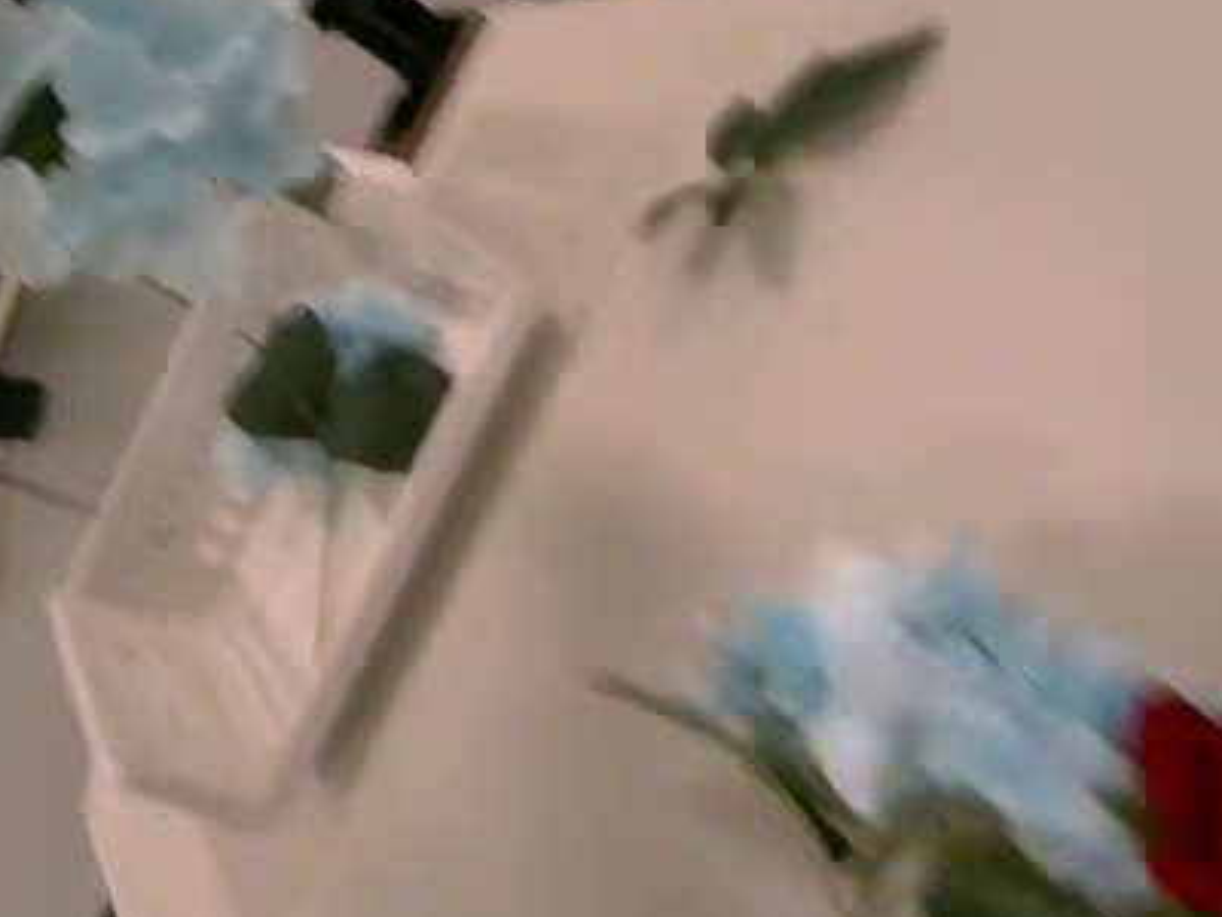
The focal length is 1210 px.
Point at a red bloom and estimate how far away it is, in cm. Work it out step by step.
Position in the image: (1189, 771)
Edges: (1189, 707), (1189, 906)
Size in pixels = 906 − 707 = 199 px
Real size ≈ 4.3 cm
Distance = focal length × real size ÷ size in pixels = 1210 × 4.3 ÷ 199 = 26.1 cm
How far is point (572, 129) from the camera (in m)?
0.74
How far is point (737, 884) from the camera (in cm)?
43.4
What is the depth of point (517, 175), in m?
0.78
